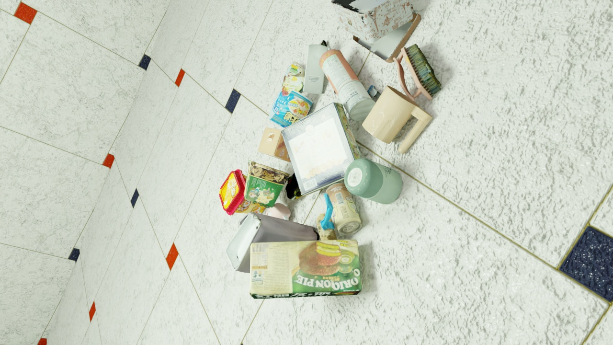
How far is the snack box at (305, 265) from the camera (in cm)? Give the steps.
Endpoints: (249, 271), (361, 266)
True size: about 24.5 cm
Apparent size = sqrt((361 - 249)^2 + (271 - 266)^2) = 112 px
Focal length: about 440 px
Depth = focal length * true size / apparent size = 440 * 24.5 / 112 = 96.2 cm
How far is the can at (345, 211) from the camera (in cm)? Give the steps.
Endpoints: (336, 183), (350, 234)
True size: about 12.7 cm
Apparent size = sqrt((350 - 336)^2 + (234 - 183)^2) = 53 px
Depth = focal length * true size / apparent size = 440 * 12.7 / 53 = 105.4 cm
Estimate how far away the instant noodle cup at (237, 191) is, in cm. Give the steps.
Endpoints: (233, 170), (261, 212)
True size: about 15.1 cm
Apparent size = sqrt((261 - 233)^2 + (212 - 170)^2) = 50 px
Depth = focal length * true size / apparent size = 440 * 15.1 / 50 = 132.9 cm
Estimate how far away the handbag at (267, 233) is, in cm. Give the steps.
Endpoints: (233, 267), (315, 228)
True size: about 22.6 cm
Apparent size = sqrt((315 - 233)^2 + (267 - 228)^2) = 91 px
Depth = focal length * true size / apparent size = 440 * 22.6 / 91 = 109.3 cm
